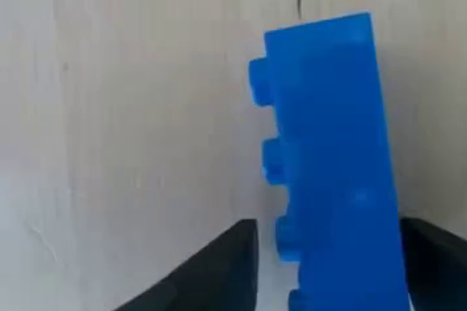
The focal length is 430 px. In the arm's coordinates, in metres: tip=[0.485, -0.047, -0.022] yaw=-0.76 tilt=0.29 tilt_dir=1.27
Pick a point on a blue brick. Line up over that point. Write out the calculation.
Blue brick: at (332, 185)
Where the gripper would land: (333, 241)
Offset right in the picture ~ 0.001 m
Offset up in the picture ~ 0.019 m
Picture right, in the arm's axes = (cos(yaw), sin(yaw)) = (cos(-0.76), sin(-0.76)) = (0.725, -0.689)
Picture up, in the arm's axes = (-sin(yaw), cos(yaw)) = (0.689, 0.725)
Move = offset right * picture right + offset up * picture up = 0.001 * (0.725, -0.689) + 0.019 * (0.689, 0.725) = (0.014, 0.013) m
Goal = tip + move = (0.485, -0.047) + (0.014, 0.013) = (0.499, -0.034) m
Length of the move = sqrt(0.014**2 + 0.013**2) = 0.019 m
Lined up already (within 0.02 m)? 0.019 < 0.02, so yes
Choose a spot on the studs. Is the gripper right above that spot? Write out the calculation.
Studs: at (290, 239)
Where the gripper would land: (333, 241)
Offset right in the picture ~ -0.005 m
Offset up in the picture ~ 0.009 m
Picture right, in the arm's axes = (cos(yaw), sin(yaw)) = (cos(-0.76), sin(-0.76)) = (0.725, -0.689)
Picture up, in the arm's axes = (-sin(yaw), cos(yaw)) = (0.689, 0.725)
Move = offset right * picture right + offset up * picture up = -0.005 * (0.725, -0.689) + 0.009 * (0.689, 0.725) = (0.003, 0.010) m
Goal = tip + move = (0.485, -0.047) + (0.003, 0.010) = (0.488, -0.037) m
Length of the move = sqrt(0.003**2 + 0.010**2) = 0.010 m
Lined up (within 0.02 m)? 0.010 < 0.02, so yes
